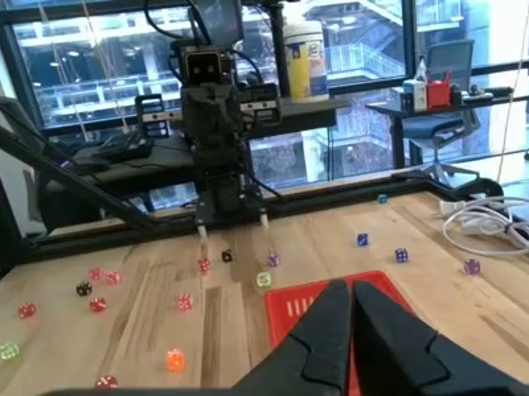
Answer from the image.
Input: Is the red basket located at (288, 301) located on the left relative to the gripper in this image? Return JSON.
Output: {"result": true}
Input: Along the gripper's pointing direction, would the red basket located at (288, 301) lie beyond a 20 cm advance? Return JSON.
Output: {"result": true}
